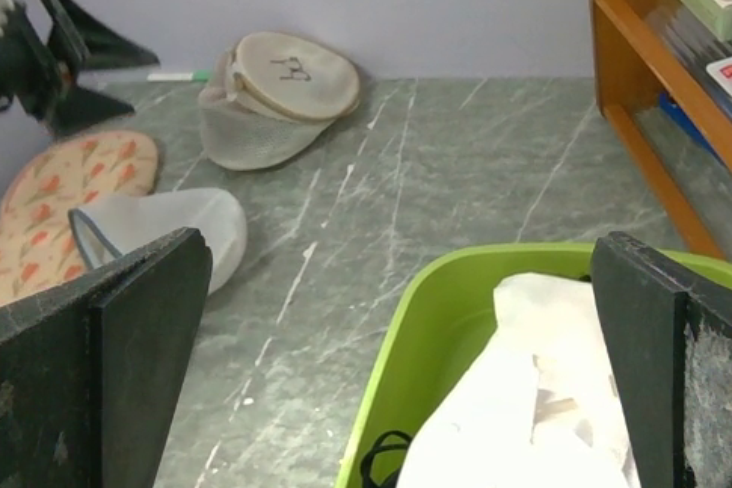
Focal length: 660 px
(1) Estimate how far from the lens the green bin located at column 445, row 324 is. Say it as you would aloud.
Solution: Fifty-four centimetres
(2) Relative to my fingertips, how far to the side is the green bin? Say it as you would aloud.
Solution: Right two centimetres
